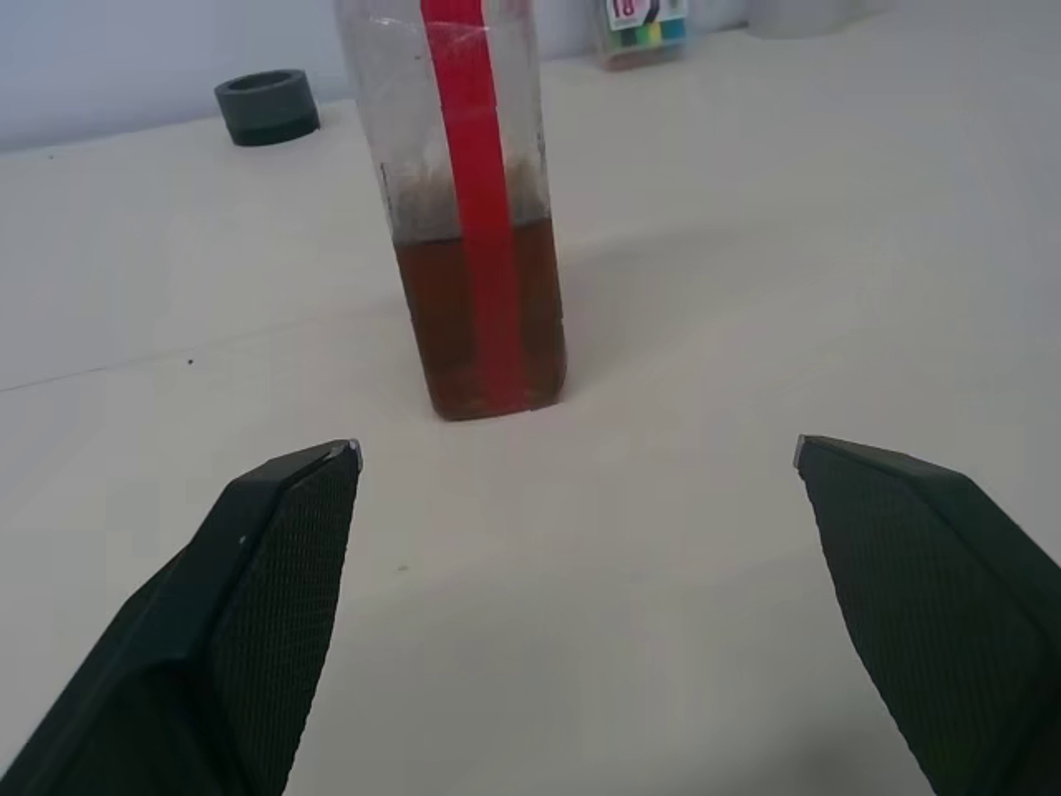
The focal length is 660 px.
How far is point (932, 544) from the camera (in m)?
0.069
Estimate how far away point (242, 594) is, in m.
0.062
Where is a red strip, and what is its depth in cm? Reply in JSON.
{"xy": [461, 67], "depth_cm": 14.9}
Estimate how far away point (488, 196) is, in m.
0.167
